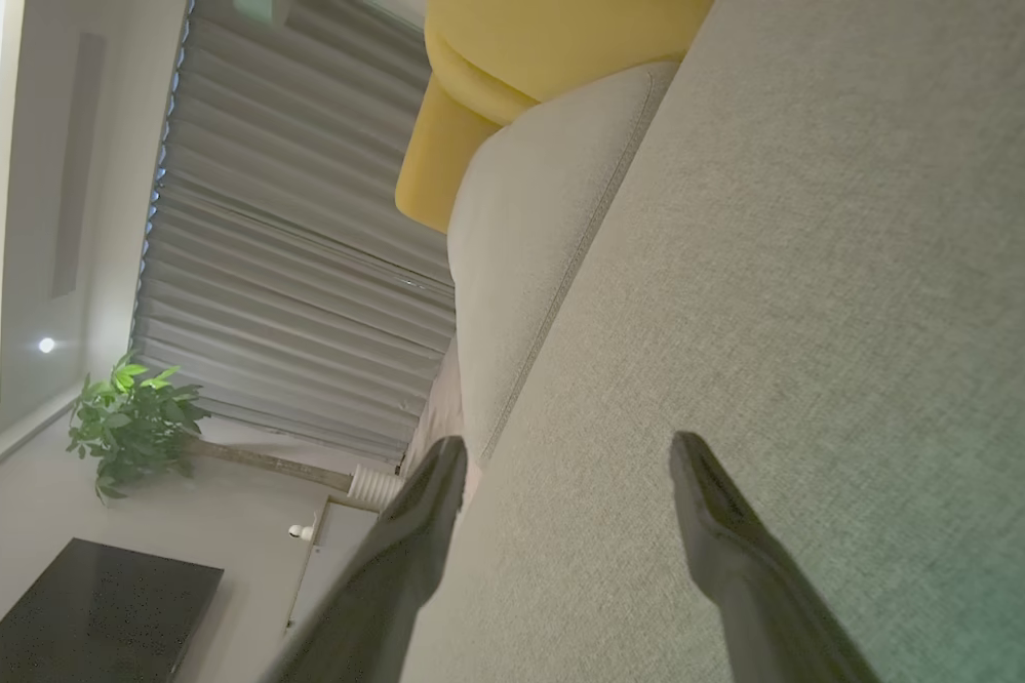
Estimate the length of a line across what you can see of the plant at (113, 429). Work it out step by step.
Physical size: about 74.2 cm
Edges: (69, 444), (194, 403)
Size in pixels = sqrt((194 - 69)^2 + (444 - 403)^2) = 132 px
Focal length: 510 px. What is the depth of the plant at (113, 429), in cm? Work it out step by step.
Distance = focal length * physical size / size in pixels = 510 * 74.2 / 132 = 286.7 cm
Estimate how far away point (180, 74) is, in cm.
283.3
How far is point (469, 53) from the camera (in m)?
1.251
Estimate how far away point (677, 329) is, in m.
0.222
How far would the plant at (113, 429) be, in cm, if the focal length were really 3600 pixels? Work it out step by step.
Distance = focal length * physical size / size in pixels = 3600 * 74.2 / 132 = 2023.6 cm
